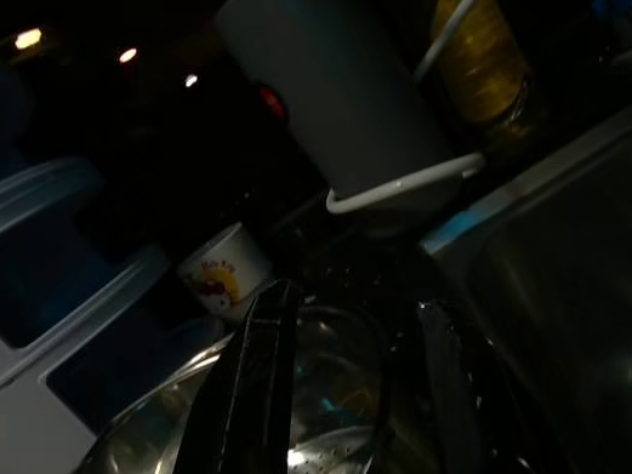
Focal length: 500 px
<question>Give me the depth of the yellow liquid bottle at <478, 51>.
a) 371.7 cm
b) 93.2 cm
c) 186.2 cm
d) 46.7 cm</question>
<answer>d) 46.7 cm</answer>
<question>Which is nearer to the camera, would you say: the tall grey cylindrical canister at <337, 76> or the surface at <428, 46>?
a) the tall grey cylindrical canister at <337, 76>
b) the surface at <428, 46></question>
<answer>a) the tall grey cylindrical canister at <337, 76></answer>
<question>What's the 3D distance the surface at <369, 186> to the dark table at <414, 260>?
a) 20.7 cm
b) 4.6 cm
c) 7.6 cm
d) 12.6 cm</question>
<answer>c) 7.6 cm</answer>
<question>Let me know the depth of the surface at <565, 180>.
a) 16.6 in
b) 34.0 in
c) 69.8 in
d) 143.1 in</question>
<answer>a) 16.6 in</answer>
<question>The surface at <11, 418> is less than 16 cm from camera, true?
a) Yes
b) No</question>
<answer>b) No</answer>
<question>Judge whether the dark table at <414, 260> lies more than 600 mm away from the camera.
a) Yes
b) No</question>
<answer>b) No</answer>
